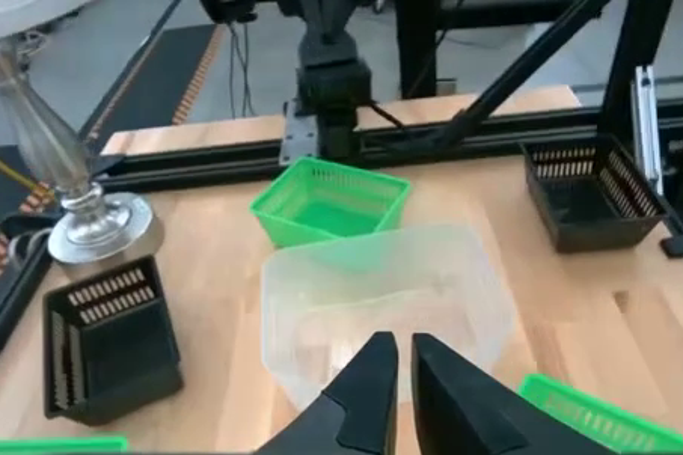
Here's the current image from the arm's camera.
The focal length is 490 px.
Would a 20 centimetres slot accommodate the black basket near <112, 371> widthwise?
yes
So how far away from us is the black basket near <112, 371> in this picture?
47.9 centimetres
